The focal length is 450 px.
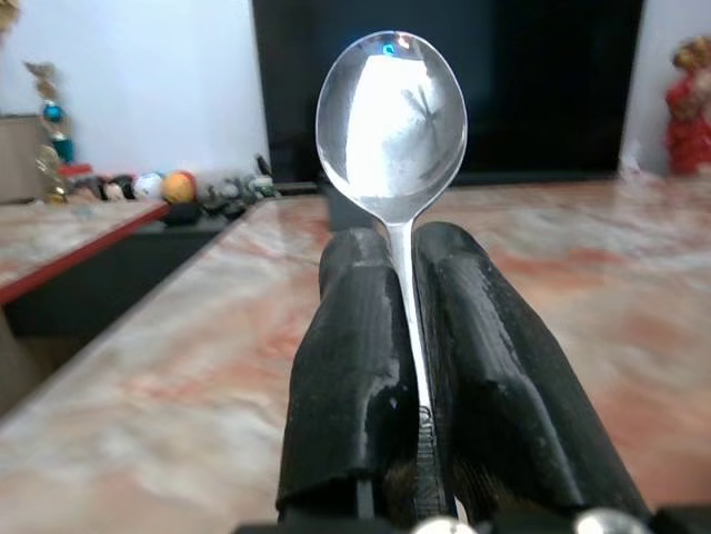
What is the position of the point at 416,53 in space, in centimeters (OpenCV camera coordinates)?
(1.7, -5.4, 11.7)

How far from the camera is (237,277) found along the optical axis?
1.743 ft

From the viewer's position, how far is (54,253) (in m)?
0.661

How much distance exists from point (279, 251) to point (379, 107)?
1.670 feet

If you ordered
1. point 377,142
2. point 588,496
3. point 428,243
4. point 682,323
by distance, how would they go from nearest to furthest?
point 588,496
point 428,243
point 377,142
point 682,323

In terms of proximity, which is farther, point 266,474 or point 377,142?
point 266,474

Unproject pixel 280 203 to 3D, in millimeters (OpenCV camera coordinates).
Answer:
(-141, -116, 907)

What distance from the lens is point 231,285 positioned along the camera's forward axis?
0.509 m

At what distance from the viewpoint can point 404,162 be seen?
0.115 metres

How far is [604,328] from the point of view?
1.240 ft

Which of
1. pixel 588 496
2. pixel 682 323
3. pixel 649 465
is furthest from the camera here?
pixel 682 323

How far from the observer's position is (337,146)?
120mm

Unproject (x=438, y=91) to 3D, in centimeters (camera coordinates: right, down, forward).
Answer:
(2.3, -4.4, 11.6)

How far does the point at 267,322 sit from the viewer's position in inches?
16.49

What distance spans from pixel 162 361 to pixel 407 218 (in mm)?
320

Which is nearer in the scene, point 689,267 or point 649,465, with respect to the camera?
point 649,465

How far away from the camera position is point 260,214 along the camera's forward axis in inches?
32.88

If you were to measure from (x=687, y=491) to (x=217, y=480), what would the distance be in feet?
0.803

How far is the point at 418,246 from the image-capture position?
9.3cm

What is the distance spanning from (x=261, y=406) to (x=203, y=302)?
0.198 meters

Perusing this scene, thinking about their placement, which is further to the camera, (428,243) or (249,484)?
(249,484)

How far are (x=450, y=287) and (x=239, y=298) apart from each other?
0.426 m

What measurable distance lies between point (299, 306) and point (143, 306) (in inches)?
6.47
